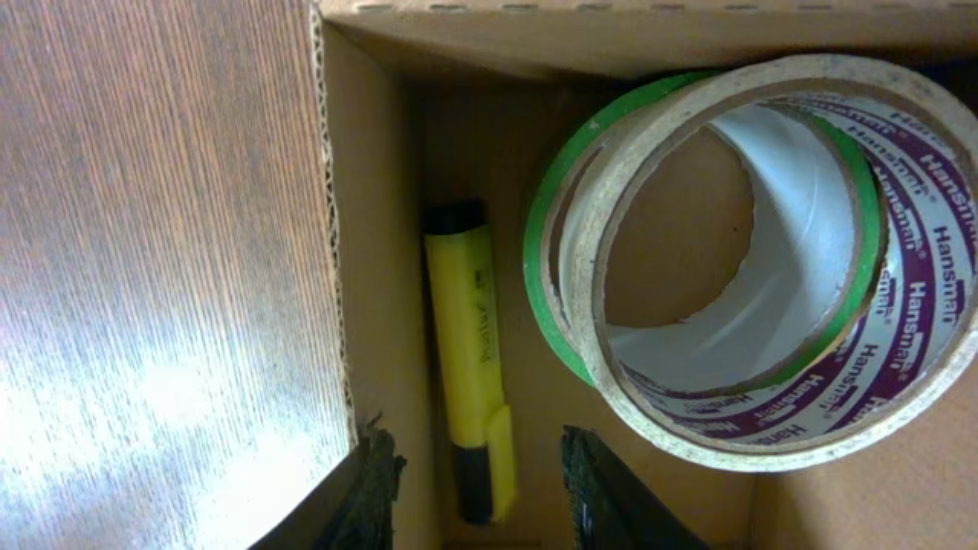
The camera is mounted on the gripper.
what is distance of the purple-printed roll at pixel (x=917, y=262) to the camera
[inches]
4.6

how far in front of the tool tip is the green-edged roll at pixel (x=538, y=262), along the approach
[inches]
2.3

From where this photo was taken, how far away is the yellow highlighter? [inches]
6.8

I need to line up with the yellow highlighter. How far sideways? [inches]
left 0.2

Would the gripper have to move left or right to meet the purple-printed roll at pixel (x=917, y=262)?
right

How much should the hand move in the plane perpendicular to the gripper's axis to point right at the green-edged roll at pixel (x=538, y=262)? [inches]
right 0.6 / up 0.6

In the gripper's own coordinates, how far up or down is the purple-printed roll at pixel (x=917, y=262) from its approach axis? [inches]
up 1.0

